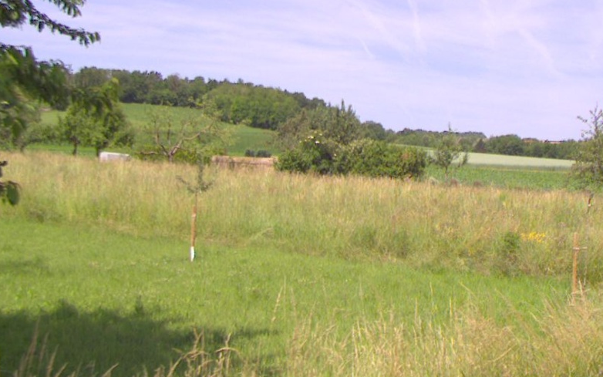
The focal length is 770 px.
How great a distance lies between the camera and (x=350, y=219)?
19.5 meters

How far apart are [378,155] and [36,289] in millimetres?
38836

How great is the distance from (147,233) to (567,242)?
1084 cm

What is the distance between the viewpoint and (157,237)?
2040 cm

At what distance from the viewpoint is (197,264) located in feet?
53.3

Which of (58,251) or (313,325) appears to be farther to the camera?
(58,251)

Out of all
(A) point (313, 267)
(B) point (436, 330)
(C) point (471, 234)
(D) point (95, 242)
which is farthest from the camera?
(D) point (95, 242)

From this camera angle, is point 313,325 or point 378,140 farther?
point 378,140

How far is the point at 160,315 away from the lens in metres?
11.3

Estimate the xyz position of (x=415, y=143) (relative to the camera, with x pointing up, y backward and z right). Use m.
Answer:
(2.93, -51.92, 7.78)

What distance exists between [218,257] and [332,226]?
11.5ft

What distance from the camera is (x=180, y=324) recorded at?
11.1 meters

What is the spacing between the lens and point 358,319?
11459 mm

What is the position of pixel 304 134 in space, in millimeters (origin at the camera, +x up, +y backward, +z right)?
(3255, -48837, 265)

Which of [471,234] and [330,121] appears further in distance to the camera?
[330,121]

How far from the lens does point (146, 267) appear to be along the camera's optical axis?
52.5ft

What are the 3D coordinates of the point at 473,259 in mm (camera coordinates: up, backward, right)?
(-1518, -16730, 3801)

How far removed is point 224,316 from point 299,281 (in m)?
3.53

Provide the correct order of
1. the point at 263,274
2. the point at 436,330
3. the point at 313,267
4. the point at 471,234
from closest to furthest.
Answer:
the point at 436,330 < the point at 263,274 < the point at 313,267 < the point at 471,234

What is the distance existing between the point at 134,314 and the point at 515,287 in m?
7.26

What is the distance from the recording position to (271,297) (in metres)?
13.0

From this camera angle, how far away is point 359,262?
17222mm

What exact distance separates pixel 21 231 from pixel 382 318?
12.8 metres
